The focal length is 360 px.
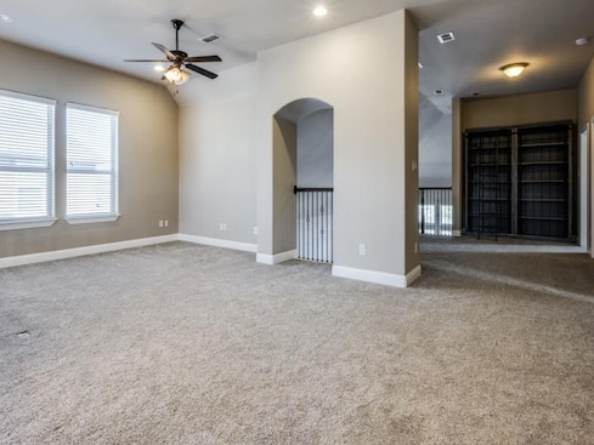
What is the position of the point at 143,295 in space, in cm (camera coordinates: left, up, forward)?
(158, -74, 369)

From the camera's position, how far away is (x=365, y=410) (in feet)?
6.18

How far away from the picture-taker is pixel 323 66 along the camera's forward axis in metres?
4.41

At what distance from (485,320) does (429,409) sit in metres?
1.50

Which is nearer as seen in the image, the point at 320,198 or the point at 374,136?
the point at 374,136

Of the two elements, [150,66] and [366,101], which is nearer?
[366,101]

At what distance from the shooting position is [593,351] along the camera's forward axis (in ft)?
8.45

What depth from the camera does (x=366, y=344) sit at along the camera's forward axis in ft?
8.61

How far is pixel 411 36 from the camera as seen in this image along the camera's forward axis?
403 centimetres

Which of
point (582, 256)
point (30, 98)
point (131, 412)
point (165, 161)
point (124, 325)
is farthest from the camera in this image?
point (165, 161)

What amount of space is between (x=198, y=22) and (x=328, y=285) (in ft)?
11.3

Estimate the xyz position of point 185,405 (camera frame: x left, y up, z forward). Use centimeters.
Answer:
(58, -94, 190)

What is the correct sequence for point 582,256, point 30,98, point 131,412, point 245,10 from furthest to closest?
1. point 582,256
2. point 30,98
3. point 245,10
4. point 131,412

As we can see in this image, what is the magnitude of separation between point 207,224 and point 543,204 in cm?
701

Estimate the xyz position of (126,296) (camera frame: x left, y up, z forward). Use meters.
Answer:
(1.74, -0.75, 3.65)

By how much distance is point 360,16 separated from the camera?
3.92 m

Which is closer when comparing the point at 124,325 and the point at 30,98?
the point at 124,325

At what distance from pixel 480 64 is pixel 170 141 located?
5683mm

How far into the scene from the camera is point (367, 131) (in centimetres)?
416

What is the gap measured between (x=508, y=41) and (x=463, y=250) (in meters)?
3.31

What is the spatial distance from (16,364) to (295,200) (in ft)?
12.9

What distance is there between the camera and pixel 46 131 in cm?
513

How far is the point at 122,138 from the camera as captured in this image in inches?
239
